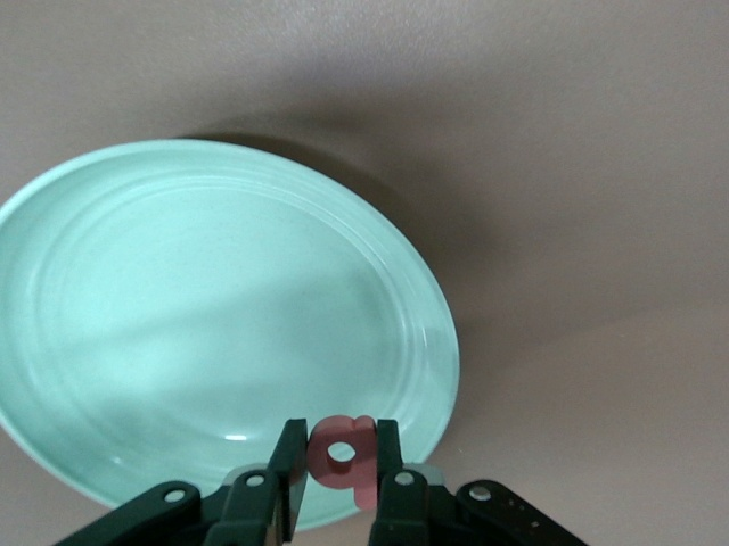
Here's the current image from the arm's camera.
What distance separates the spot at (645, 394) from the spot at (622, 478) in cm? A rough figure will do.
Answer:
6 centimetres
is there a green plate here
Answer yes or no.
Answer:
yes
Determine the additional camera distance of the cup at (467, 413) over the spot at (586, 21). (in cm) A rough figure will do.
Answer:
No cup in view, so I can't say.
